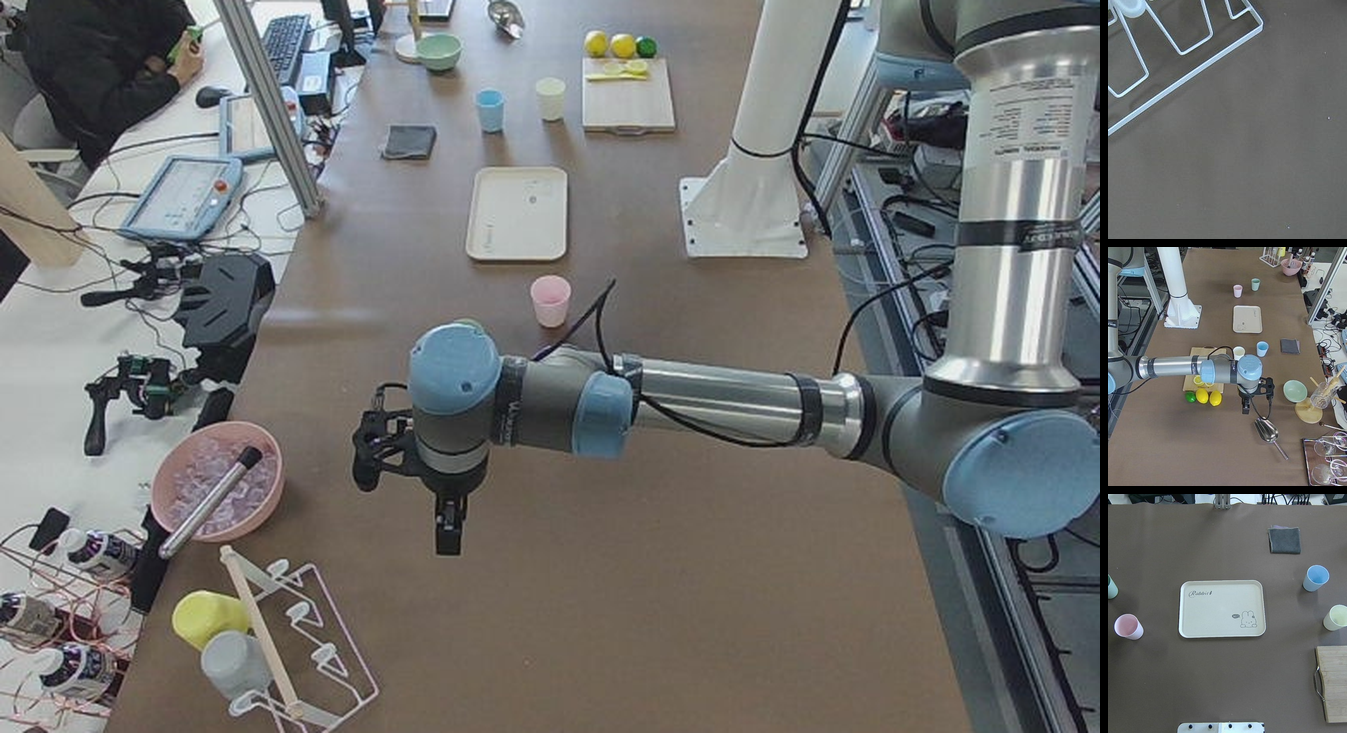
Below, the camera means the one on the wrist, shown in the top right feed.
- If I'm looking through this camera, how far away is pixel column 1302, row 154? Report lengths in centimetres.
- I'd say 40.9 centimetres.
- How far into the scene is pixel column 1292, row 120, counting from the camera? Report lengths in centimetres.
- Approximately 41.8 centimetres.
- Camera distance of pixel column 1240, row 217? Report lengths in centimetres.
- Pixel column 1240, row 217 sits about 39.7 centimetres away.
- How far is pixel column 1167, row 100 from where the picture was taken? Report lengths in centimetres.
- It's about 42.8 centimetres away.
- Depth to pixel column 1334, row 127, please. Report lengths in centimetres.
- Pixel column 1334, row 127 sits about 41.4 centimetres away.
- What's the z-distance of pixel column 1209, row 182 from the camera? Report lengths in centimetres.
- Approximately 40.6 centimetres.
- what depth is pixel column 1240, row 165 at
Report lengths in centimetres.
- Looks like 40.9 centimetres.
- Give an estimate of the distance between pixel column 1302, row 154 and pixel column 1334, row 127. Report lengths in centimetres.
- Best guess: 4.8 centimetres.
